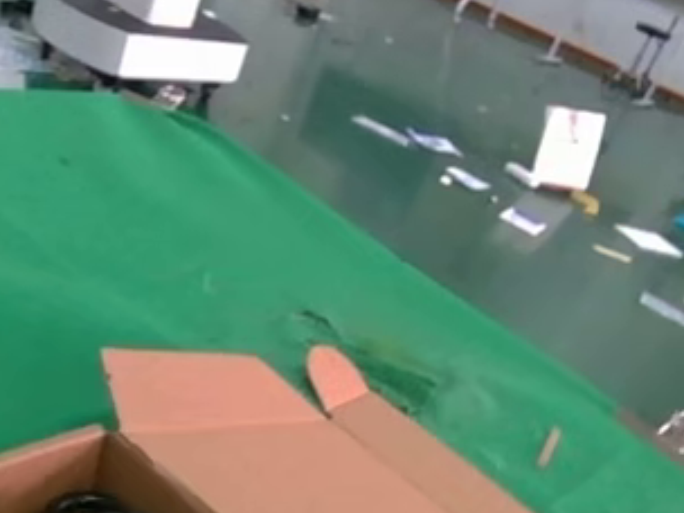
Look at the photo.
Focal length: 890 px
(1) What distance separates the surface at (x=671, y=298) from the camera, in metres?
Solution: about 3.422 metres
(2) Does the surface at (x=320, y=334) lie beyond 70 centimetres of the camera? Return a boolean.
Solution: false
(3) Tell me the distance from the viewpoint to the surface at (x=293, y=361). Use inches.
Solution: about 20.3 inches
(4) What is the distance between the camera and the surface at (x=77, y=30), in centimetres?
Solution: about 286.3 centimetres
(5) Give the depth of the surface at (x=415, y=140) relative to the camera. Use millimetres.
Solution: about 3997 millimetres
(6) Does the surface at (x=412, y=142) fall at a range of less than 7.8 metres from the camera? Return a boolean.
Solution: true
